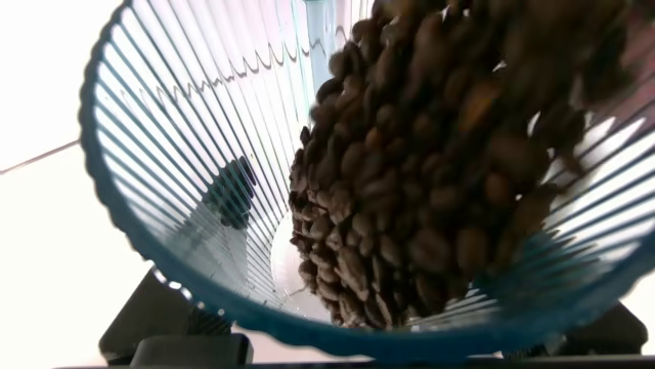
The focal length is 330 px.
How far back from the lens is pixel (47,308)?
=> Seen from the camera, pixel (47,308) lies at a depth of 23.6 centimeters.
